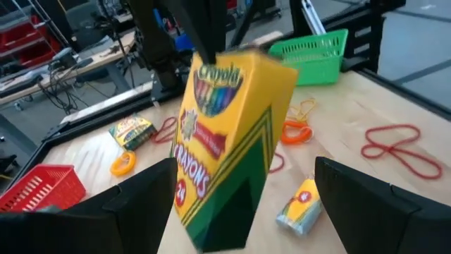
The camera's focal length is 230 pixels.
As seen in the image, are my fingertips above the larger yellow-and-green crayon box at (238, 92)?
no
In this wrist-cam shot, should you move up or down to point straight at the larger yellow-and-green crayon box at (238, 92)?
up
